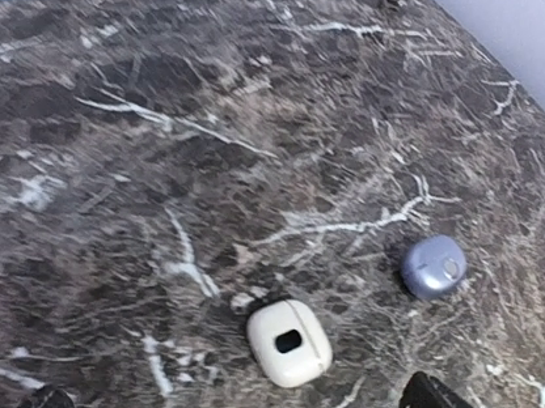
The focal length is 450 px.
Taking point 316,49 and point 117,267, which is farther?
point 316,49

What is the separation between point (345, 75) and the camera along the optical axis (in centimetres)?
47.2

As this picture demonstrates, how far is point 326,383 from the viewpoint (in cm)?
27.9

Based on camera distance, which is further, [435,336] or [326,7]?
[326,7]

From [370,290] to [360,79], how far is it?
0.825 feet

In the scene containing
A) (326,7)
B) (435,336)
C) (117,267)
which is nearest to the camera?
(117,267)

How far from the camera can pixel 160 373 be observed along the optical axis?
248 millimetres

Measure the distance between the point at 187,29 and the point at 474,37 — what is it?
511 mm

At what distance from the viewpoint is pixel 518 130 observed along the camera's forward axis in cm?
55.4

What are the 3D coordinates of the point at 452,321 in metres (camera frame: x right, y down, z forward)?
(0.148, 0.096, 0.341)

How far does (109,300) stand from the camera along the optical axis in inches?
10.24

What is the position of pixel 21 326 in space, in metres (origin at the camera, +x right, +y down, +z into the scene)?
(-0.146, 0.075, 0.230)

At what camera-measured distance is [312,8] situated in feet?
1.752

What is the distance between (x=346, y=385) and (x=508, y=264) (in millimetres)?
225

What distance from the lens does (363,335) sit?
30.7 cm

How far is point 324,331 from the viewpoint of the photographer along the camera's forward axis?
0.981 feet

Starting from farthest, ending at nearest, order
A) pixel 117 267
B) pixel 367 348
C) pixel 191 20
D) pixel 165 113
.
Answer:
pixel 191 20 → pixel 165 113 → pixel 367 348 → pixel 117 267

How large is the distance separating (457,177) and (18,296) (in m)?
0.409

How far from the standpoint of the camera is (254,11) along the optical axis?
485mm

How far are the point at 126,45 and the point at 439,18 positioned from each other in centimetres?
52.3

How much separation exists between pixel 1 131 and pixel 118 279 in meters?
0.149

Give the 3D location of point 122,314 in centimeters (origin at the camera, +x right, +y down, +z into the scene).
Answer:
(-9.0, 6.8, 25.8)

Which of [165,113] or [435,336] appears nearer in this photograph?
[435,336]
